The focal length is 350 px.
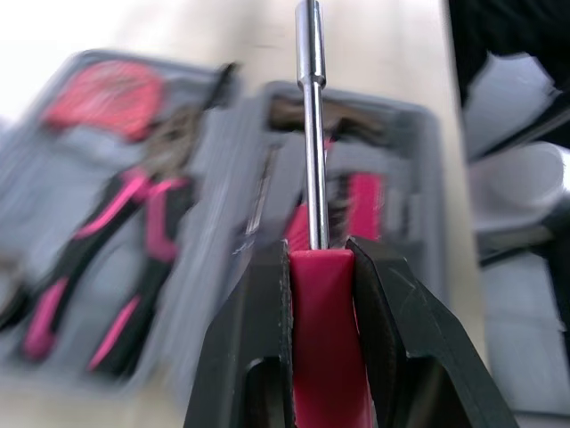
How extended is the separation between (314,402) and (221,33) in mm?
283

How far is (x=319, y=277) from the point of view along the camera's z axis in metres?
0.084

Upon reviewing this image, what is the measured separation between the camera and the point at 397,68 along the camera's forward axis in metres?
0.275

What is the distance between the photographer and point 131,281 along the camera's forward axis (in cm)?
16.5

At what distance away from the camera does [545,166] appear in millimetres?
304

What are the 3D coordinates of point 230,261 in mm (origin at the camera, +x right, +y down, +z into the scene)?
(-29, 24, 177)

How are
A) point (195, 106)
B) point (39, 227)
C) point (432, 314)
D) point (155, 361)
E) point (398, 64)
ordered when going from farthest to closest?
point (398, 64) > point (195, 106) > point (39, 227) > point (155, 361) > point (432, 314)

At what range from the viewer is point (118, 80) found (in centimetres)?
22.4

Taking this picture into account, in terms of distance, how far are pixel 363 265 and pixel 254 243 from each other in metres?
0.109

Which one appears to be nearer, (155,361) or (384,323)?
(384,323)

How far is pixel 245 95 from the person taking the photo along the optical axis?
24.8 cm

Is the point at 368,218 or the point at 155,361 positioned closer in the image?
the point at 155,361

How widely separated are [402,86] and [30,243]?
0.260 m

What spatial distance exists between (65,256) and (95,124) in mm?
83

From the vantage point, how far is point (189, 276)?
0.549 ft

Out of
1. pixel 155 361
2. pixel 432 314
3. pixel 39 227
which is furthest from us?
pixel 39 227

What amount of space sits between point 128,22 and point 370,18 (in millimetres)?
204

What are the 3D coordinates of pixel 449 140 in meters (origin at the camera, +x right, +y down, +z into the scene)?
(0.111, -0.051, 0.240)

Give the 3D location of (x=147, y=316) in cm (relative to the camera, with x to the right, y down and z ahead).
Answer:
(-6.4, 4.6, 15.8)

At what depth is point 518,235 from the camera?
32.0cm

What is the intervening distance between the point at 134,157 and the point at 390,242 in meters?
0.154

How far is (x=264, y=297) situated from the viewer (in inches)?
2.70

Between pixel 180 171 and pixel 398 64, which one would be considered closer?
pixel 180 171
